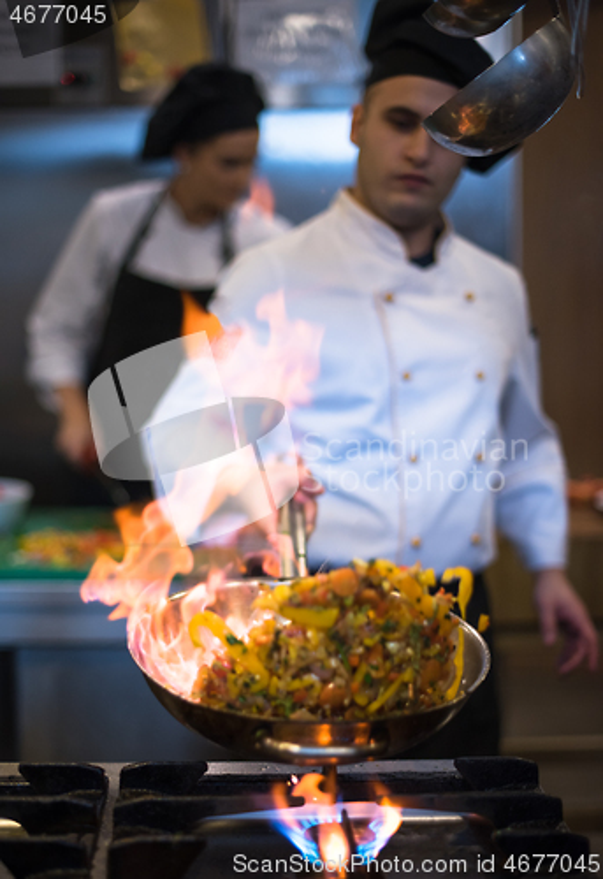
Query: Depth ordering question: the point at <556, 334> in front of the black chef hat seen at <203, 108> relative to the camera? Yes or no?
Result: No
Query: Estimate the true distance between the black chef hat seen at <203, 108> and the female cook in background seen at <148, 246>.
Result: 0.40 m
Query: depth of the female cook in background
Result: 2.78 m
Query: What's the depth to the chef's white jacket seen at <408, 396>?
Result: 1.94 m
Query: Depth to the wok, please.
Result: 1.28 m
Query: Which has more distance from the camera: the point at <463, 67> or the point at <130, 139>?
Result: The point at <130, 139>
